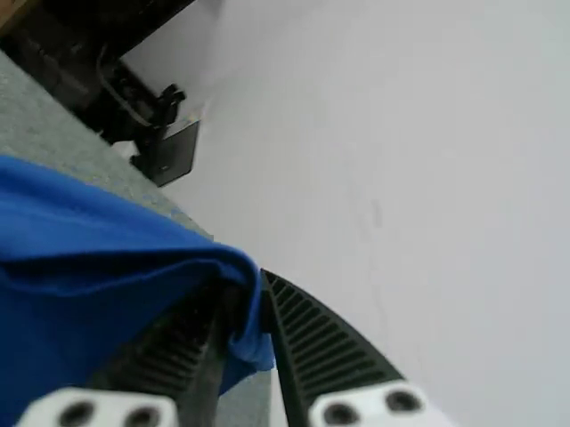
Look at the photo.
**does the spot at pixel x=525, y=80 exceed 70 centimetres in distance from the camera**
nope

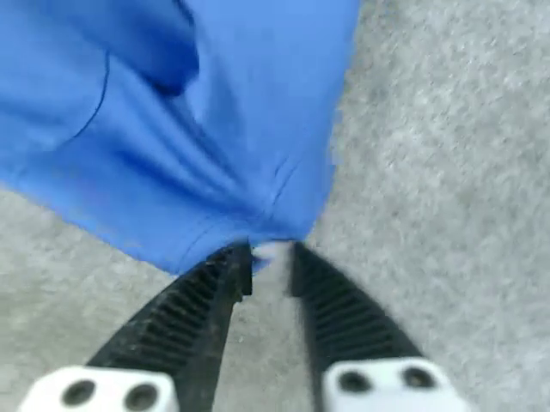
**does the spot at pixel x=442, y=115 exceed 8 centimetres in distance from the camera**
yep

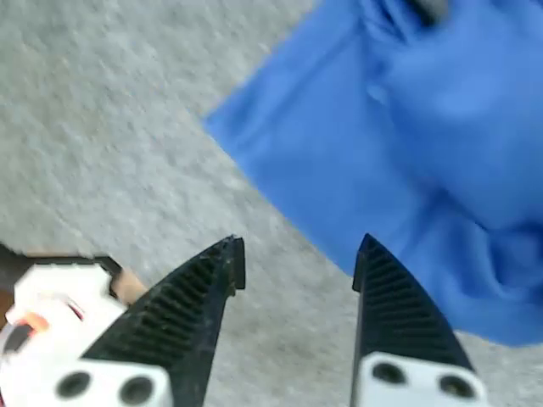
**does the spot at pixel x=92, y=85 exceed 36 centimetres in distance from the camera**
nope

